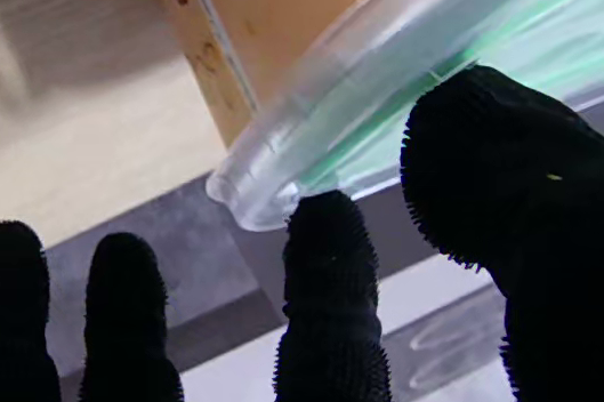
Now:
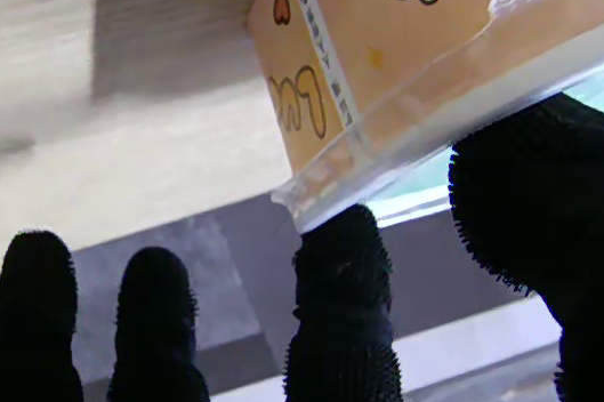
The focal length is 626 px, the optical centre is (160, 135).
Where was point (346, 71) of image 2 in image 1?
[234, 45]
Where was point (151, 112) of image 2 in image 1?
[97, 101]
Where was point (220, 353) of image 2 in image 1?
[223, 313]
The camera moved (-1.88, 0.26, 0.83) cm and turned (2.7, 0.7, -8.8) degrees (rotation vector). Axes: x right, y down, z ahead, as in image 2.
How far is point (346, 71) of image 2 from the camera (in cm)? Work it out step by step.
Match in image 1: (234, 45)
Lens distortion: small
With the camera's turn undone = (234, 45) rotated by (-2.7, -0.7, 8.8) degrees = (236, 87)
Shift in x = 236 - 346 = -110 px
Pixels from centre = 236 - 160 = 76 px
Depth = (focal length × move right - pixels from centre × move ahead) / shift = (626 × (-1.88) - 76 × 0.83) / (-110) = (-1176.88 - 63.08) / (-110) = -1239.96 / (-110) = 11.3 cm
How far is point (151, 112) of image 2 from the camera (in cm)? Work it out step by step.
Match in image 1: (97, 101)
Lens distortion: small
With the camera's turn undone = (97, 101) rotated by (-2.7, -0.7, 8.8) degrees = (93, 121)
Shift in x = 93 - 151 = -58 px
Pixels from centre = 93 - 160 = -67 px
Depth = (focal length × move right - pixels from centre × move ahead) / shift = (626 × (-1.88) - (-67) × 0.83) / (-58) = (-1176.88 - (-55.61)) / (-58) = -1121.27 / (-58) = 19.3 cm
